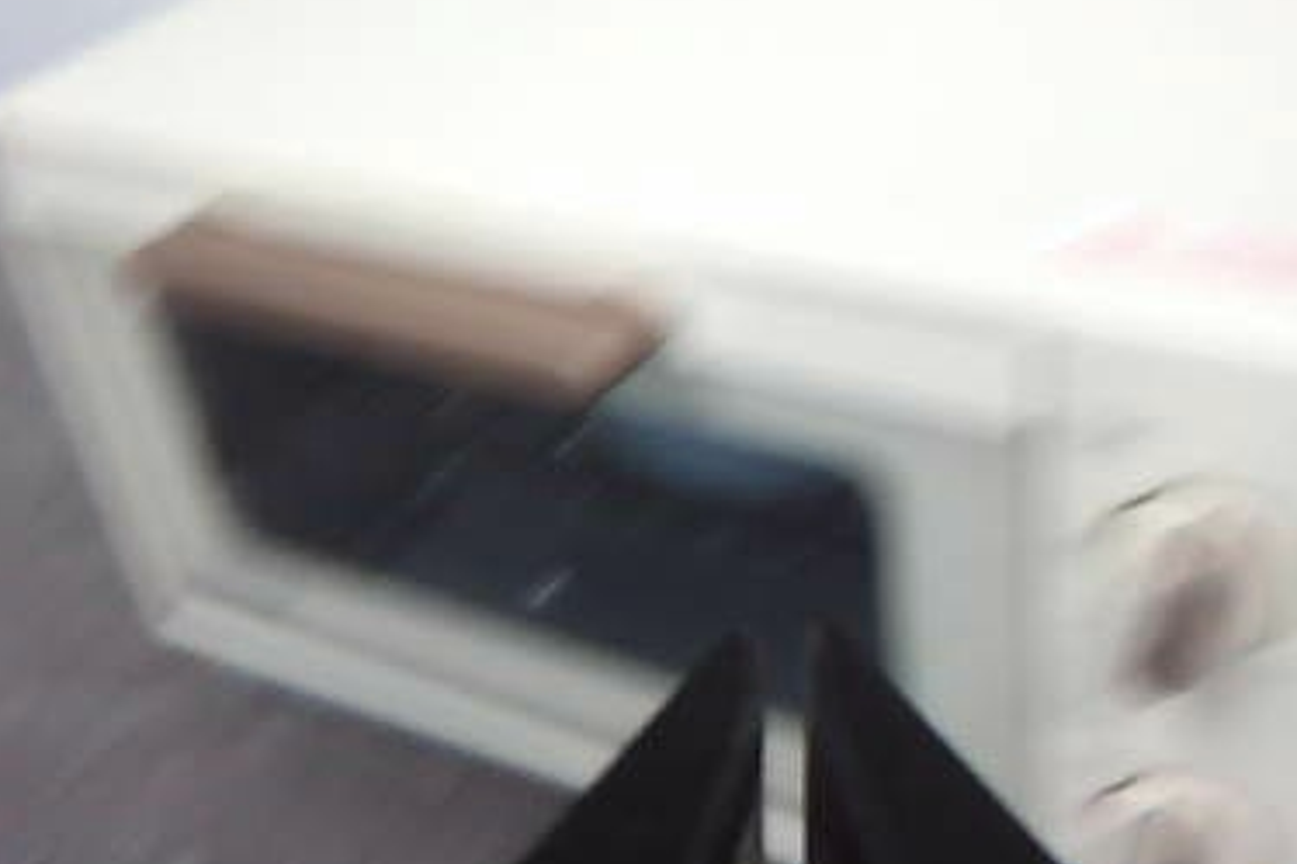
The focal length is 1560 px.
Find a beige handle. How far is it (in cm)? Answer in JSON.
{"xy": [521, 341], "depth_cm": 31.3}
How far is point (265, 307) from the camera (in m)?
0.345
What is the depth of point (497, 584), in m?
0.473
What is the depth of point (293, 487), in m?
0.470
